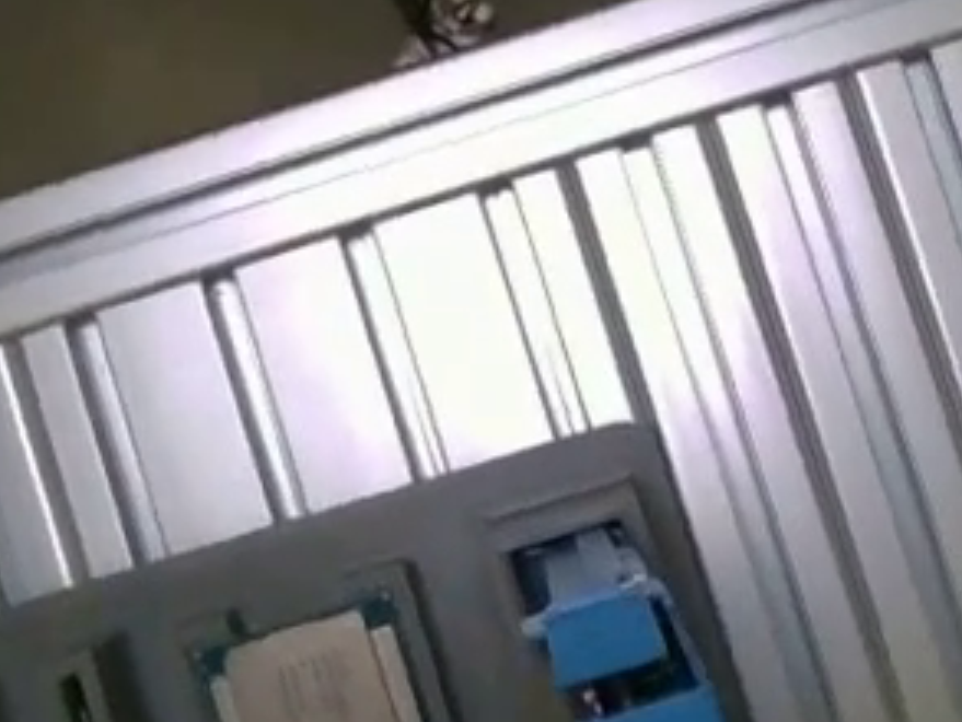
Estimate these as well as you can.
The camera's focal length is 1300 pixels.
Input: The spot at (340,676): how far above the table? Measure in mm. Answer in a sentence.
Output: The spot at (340,676) is 22 mm above the table.
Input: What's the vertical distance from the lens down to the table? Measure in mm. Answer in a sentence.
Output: The camera is 348 mm above the table.
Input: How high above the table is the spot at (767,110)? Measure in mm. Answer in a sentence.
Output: The spot at (767,110) is 0 mm above the table.
